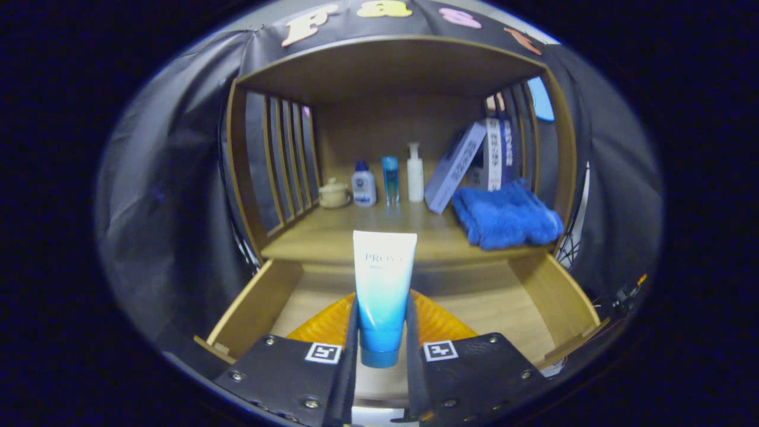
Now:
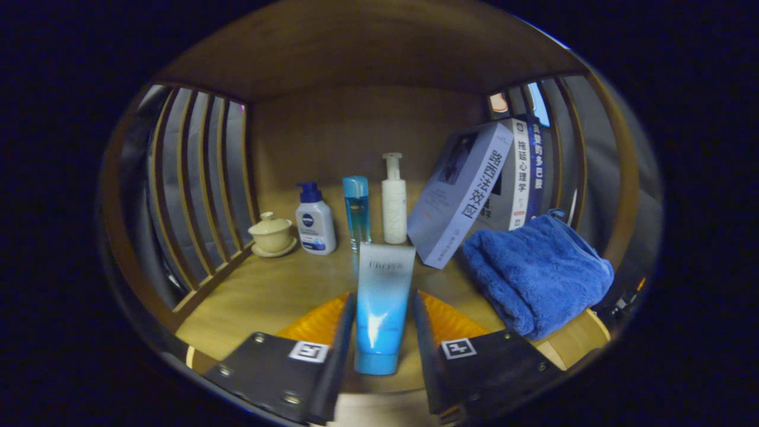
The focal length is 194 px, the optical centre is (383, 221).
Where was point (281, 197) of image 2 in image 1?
[339, 170]
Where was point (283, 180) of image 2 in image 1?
[341, 158]
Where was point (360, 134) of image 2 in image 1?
[393, 129]
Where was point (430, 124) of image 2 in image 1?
[441, 121]
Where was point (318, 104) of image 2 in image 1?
[363, 108]
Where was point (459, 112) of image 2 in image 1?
[463, 112]
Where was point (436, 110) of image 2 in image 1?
[445, 111]
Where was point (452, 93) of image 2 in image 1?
[457, 97]
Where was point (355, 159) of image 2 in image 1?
[390, 146]
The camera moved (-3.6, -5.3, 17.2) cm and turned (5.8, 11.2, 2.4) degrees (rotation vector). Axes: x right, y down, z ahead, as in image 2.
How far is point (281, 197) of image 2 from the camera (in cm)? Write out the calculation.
Same point in image 1: (339, 170)
Lens distortion: too large to triangulate
Depth ≈ 33.1 cm
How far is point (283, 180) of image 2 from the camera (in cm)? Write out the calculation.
Same point in image 1: (341, 158)
Lens distortion: too large to triangulate
Depth ≈ 32.1 cm
